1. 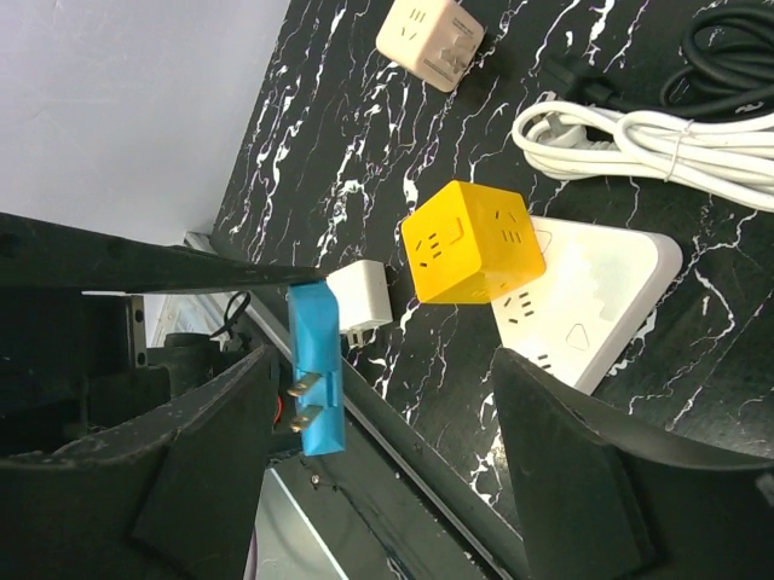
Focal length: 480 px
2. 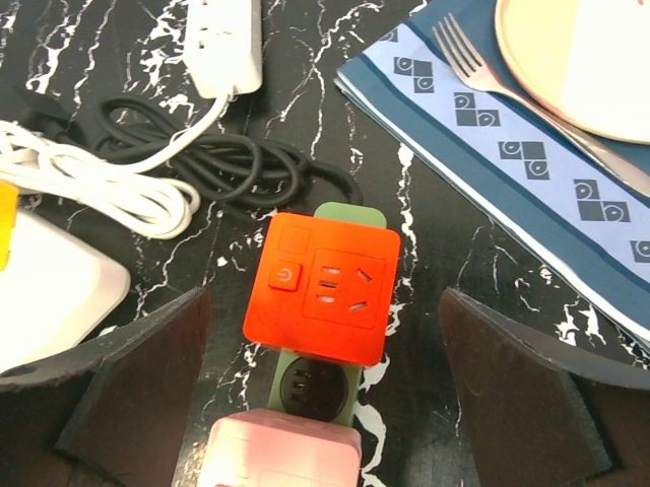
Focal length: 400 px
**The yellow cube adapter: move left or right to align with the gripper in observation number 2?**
Right

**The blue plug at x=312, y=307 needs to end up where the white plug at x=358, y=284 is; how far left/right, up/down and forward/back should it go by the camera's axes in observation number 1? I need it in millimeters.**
0 mm right, 14 mm up, 242 mm forward

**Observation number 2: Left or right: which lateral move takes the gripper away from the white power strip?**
Right

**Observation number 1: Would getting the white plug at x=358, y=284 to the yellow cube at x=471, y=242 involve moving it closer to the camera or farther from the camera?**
Closer

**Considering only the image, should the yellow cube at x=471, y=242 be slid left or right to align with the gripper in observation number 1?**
Left

